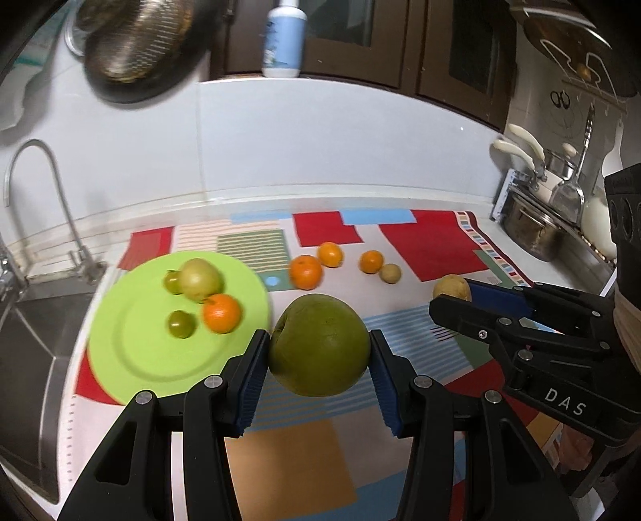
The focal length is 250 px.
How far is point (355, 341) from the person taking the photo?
0.100m

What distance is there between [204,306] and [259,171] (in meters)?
0.254

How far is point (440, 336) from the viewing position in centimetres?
25.9

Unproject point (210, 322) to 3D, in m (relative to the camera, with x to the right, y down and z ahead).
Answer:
(-0.102, 0.047, 0.215)

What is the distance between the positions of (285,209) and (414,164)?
0.905 ft

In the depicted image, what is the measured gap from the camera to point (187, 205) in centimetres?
36.6

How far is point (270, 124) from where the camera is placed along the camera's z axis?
1.080 feet

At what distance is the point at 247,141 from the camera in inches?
13.29

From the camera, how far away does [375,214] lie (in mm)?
453

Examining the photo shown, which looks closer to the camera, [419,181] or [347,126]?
[347,126]

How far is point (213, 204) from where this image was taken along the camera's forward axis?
37.7 cm

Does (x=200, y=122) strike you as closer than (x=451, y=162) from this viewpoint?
Yes

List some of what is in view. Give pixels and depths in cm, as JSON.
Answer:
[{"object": "green plate", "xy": [132, 352], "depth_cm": 19.4}, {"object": "small tan fruit", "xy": [390, 273], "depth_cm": 31.2}, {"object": "yellow-green fruit", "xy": [199, 278], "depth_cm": 23.9}, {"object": "large green apple", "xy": [318, 344], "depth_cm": 9.4}]

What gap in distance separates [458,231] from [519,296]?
40.8cm

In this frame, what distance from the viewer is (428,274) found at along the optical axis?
347 millimetres

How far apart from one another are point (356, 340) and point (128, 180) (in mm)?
435

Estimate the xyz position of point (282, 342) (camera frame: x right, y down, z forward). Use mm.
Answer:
(-15, 29, 100)

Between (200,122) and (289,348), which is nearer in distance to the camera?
(289,348)
